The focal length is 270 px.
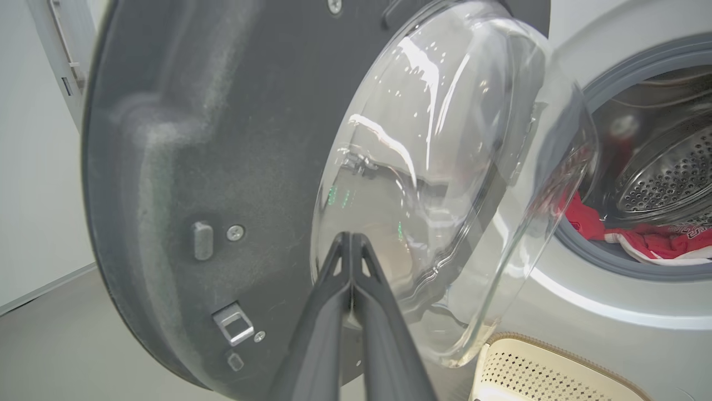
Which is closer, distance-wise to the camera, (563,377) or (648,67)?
(648,67)

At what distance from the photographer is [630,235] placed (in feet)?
1.330

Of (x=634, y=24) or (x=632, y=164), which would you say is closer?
(x=634, y=24)

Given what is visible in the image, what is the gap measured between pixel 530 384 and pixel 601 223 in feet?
1.080

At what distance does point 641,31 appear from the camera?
0.289 meters

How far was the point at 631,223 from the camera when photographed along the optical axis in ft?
1.336

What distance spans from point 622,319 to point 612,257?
0.115 metres

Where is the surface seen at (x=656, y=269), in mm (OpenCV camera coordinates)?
(447, 82, 381)

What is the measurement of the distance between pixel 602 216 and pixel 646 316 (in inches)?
6.68

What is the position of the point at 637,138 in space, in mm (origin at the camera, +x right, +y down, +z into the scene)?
(396, -108, 363)

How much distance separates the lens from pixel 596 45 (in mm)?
316

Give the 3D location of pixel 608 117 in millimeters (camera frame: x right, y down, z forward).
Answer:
(349, -134, 361)

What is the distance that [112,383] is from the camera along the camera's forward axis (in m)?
0.457

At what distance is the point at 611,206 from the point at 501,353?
31.9 cm

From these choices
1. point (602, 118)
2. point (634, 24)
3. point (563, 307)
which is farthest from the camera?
point (563, 307)

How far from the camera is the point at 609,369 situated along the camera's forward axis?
43.2 cm

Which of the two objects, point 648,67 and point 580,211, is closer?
point 648,67

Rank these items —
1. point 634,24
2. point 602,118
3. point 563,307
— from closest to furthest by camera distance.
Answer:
1. point 634,24
2. point 602,118
3. point 563,307

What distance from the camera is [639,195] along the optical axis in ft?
1.288

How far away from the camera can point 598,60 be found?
1.058 feet

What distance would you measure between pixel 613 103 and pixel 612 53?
0.067m

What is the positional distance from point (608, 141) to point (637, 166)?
0.057 metres

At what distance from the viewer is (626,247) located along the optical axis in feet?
1.319
